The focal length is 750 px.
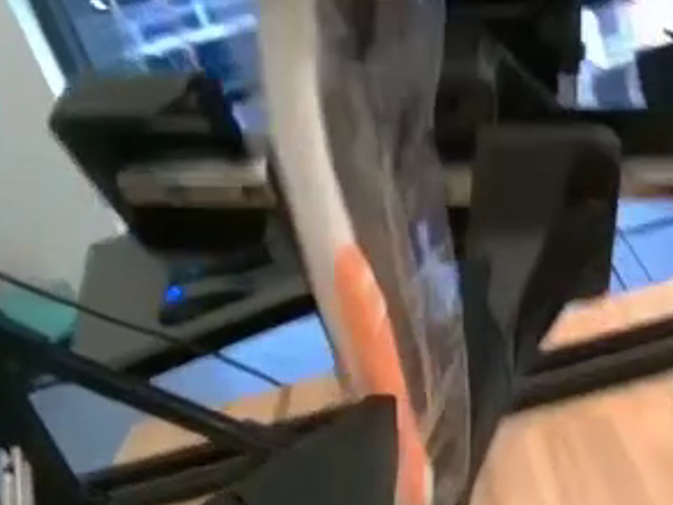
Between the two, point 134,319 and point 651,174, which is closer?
point 651,174

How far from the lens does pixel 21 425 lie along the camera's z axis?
29.46 inches

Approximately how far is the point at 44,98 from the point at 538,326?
3.818 metres

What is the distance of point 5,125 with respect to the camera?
12.202ft

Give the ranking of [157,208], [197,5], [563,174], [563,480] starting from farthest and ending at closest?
1. [197,5]
2. [563,480]
3. [157,208]
4. [563,174]

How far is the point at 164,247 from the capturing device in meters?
0.218

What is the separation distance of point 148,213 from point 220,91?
0.042m

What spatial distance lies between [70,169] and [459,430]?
3.872 meters

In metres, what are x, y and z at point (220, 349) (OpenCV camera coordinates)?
(-0.144, 0.126, 1.005)

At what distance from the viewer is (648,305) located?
0.799 metres

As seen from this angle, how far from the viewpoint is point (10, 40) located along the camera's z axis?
3.615 m

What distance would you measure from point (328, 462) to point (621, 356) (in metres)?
0.705

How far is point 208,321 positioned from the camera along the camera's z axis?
1.010m

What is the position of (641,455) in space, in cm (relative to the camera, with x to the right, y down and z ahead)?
(25.9, 17.4, 59.2)

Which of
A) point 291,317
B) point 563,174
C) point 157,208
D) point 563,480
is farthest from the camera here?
point 291,317

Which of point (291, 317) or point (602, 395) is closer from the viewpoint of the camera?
point (602, 395)

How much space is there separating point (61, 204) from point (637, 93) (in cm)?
280.6

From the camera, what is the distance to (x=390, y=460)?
9.5 cm

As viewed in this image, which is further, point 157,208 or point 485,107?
point 157,208

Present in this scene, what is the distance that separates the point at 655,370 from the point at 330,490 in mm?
699

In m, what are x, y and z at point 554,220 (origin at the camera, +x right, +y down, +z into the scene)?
(0.045, -0.007, 0.150)

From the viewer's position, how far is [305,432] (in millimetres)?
792

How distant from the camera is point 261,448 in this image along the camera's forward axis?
75.3cm
